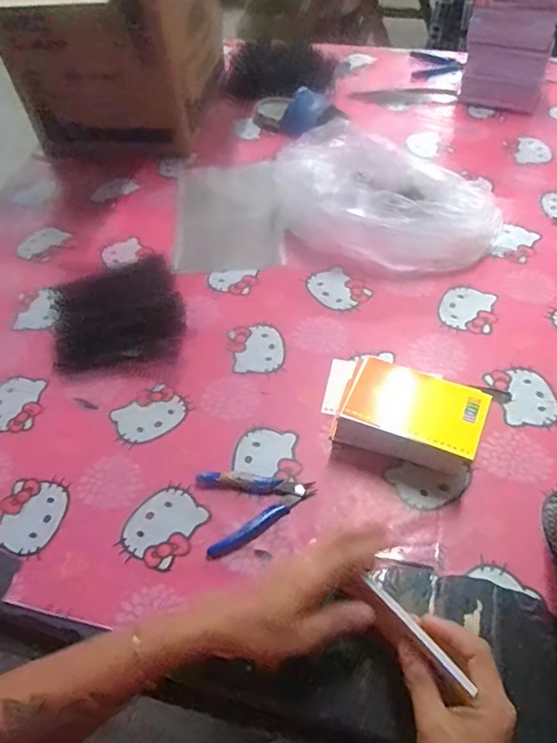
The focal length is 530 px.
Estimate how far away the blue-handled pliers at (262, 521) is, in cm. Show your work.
Edges: (195, 483), (313, 483)
True span across the view ≈ 12.0 cm
Span in pixels = 313 - 195 = 118 px
Distance from the camera = focal length · true span / span in pixels = 530 · 12.0 / 118 = 53.9 cm
